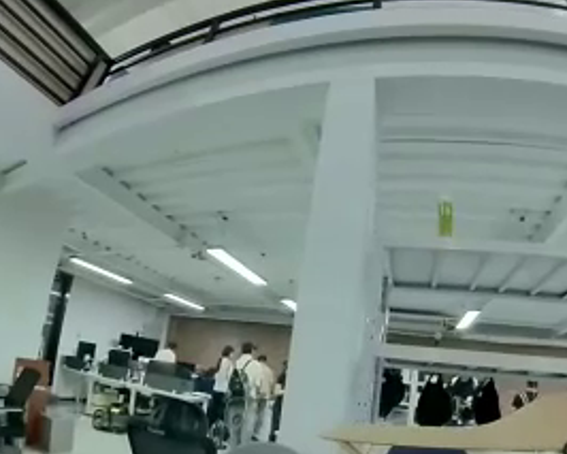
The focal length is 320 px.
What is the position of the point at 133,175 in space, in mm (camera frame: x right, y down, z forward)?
(-1422, -532, 3104)

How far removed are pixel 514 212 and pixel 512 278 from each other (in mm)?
1582

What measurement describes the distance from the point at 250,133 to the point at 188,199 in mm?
1314

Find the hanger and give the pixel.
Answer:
(527,429)

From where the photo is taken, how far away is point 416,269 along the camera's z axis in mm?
1435

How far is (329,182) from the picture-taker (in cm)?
129.5

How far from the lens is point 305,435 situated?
0.87m

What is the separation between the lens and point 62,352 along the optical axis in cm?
485.4

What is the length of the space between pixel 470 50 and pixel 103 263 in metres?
5.43

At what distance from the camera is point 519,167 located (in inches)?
80.55

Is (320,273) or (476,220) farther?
(476,220)

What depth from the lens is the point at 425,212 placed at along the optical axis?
285.5 centimetres

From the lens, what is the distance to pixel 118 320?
5.57 meters

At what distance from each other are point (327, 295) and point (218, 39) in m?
2.43

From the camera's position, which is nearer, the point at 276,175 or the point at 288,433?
the point at 288,433

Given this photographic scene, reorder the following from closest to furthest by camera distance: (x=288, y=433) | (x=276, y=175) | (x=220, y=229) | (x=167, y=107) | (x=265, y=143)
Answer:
(x=288, y=433), (x=167, y=107), (x=265, y=143), (x=276, y=175), (x=220, y=229)

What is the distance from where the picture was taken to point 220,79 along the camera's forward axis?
6.300 feet

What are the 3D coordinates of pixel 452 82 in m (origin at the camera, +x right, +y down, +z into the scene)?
(0.747, -0.713, 1.400)
